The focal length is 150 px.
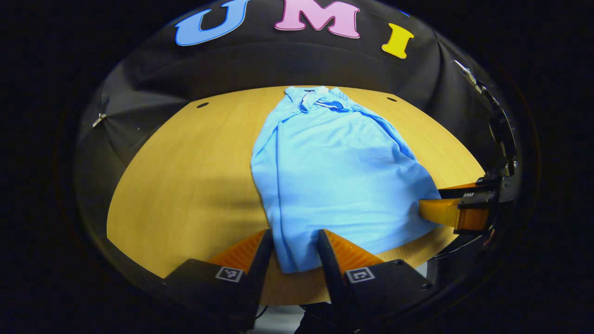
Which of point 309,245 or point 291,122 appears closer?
point 309,245

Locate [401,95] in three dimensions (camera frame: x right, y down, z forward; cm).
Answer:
(59.1, -47.6, 56.9)

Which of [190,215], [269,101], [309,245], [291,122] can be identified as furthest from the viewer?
[269,101]

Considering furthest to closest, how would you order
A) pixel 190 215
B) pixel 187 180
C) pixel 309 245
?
pixel 187 180
pixel 190 215
pixel 309 245

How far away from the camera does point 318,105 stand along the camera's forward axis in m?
0.362

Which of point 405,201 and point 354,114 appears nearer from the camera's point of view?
point 405,201

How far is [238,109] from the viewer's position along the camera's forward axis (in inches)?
14.70

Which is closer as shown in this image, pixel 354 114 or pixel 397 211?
pixel 397 211

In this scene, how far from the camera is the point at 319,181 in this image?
0.186 m

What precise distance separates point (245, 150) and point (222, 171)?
5.9 cm

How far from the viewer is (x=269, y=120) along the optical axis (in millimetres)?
296

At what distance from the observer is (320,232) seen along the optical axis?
0.127 m

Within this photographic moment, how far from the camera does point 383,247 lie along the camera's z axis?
0.397 feet

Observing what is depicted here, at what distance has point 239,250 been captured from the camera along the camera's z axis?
0.298 feet

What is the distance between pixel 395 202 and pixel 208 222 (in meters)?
0.234

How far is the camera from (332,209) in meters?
0.157

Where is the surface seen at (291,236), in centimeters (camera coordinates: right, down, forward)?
(-0.5, 7.3, 13.1)

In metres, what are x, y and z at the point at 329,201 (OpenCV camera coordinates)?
(0.039, 0.041, 0.164)

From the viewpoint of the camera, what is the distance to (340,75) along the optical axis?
511 mm

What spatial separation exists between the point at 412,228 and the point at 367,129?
0.237 meters

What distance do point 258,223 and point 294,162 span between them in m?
0.107

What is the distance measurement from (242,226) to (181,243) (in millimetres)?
88

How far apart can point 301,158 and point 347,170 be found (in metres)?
0.070
